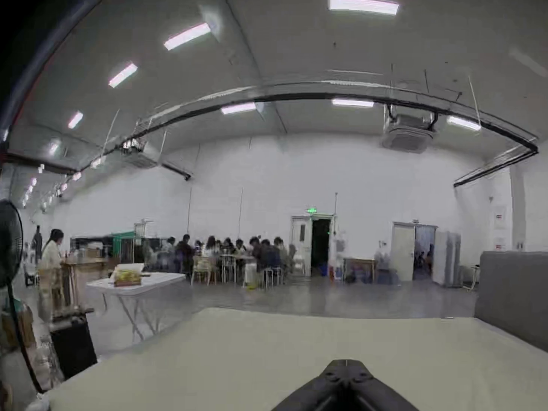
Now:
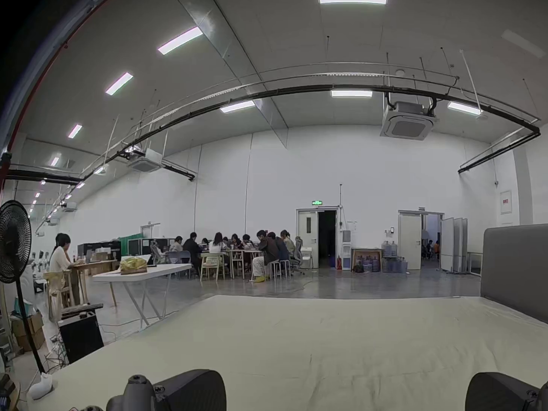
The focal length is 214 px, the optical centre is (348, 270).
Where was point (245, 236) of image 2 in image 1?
[238, 240]
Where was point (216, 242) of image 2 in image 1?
[209, 246]
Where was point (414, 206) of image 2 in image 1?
[408, 219]
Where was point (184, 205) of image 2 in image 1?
[179, 205]
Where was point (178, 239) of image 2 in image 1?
[171, 240]
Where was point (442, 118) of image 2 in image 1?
[442, 132]
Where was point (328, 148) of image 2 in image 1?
[325, 156]
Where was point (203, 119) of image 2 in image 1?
[203, 119]
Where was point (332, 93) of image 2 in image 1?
[334, 102]
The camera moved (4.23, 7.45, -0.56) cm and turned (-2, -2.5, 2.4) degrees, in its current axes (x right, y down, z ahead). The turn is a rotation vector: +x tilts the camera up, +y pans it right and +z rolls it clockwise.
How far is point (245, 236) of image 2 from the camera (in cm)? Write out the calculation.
In image 1: (238, 240)
Lens distortion: too large to triangulate
Estimated depth ≈ 592.7 cm
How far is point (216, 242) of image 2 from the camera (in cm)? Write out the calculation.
In image 1: (209, 246)
Lens distortion: too large to triangulate
Estimated depth ≈ 473.3 cm
